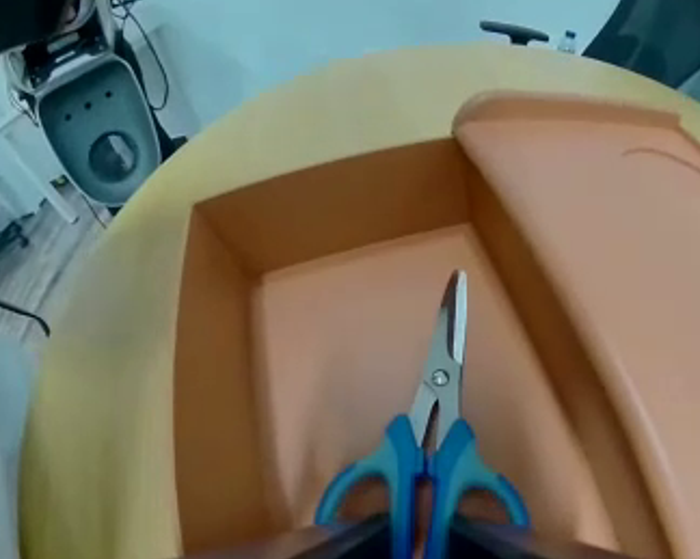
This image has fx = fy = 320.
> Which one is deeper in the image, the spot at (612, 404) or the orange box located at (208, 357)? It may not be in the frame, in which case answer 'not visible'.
The orange box located at (208, 357).
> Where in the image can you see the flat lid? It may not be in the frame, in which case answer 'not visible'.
(675, 283)
